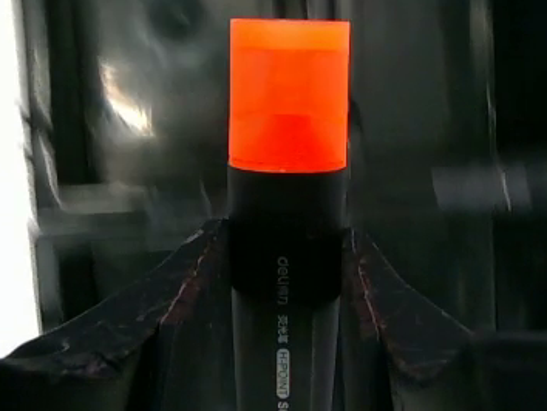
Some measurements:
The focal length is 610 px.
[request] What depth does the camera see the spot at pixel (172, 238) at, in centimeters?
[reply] 24.0 cm
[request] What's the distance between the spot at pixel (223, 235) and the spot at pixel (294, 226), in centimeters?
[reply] 1.6 cm
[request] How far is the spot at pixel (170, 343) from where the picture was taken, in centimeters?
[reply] 8.0 cm
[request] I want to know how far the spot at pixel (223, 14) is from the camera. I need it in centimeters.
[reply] 30.2 cm
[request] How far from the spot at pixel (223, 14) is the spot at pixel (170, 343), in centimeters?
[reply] 24.9 cm
